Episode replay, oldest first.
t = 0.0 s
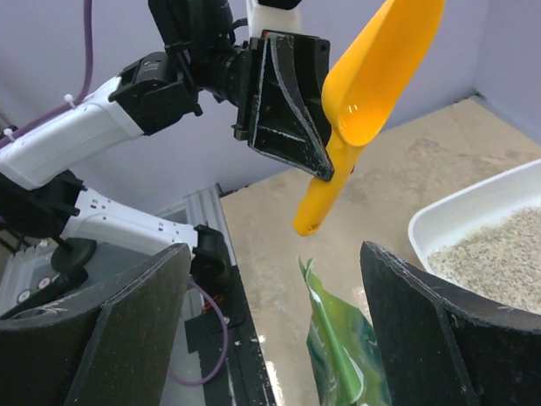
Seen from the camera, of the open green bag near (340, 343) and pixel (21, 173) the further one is pixel (21, 173).
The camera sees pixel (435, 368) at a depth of 3.0 in.
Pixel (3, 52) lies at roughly 22.9 in from the camera.
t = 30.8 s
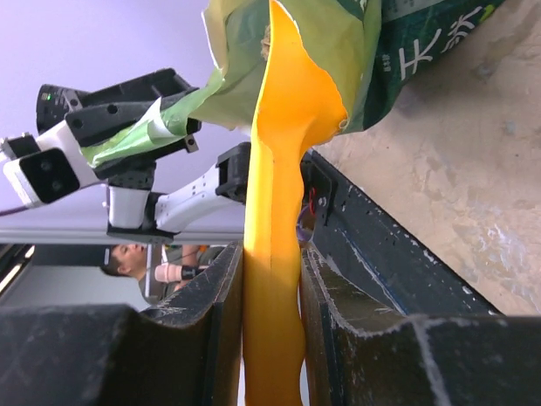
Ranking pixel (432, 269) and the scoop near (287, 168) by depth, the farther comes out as pixel (432, 269).
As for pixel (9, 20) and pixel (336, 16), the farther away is pixel (9, 20).
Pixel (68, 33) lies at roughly 26.3 in from the camera.
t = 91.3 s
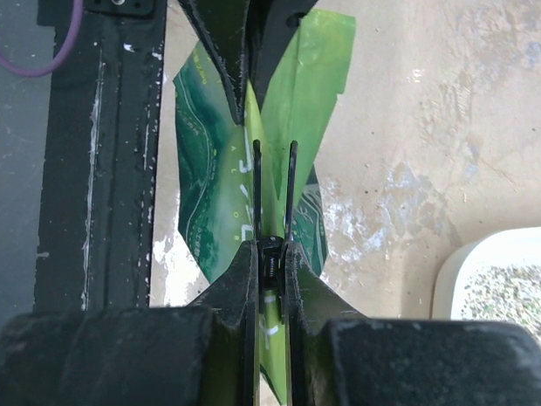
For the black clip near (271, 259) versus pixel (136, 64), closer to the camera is the black clip near (271, 259).
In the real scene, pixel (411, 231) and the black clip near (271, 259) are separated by 11.1 in, point to point.
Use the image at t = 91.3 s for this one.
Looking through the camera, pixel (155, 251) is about 14.1 in away.
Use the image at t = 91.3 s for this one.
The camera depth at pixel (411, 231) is 14.7 in.
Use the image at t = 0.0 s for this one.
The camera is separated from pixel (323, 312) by 11.3 in.
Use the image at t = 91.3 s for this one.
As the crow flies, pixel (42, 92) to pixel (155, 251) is 7.8 in.
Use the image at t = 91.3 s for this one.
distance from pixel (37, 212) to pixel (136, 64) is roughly 7.2 in
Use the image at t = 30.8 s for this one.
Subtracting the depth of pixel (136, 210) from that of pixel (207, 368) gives -19.8 in.
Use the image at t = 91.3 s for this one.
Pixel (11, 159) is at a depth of 13.7 in.
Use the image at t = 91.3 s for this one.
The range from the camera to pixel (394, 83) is 14.9 in.
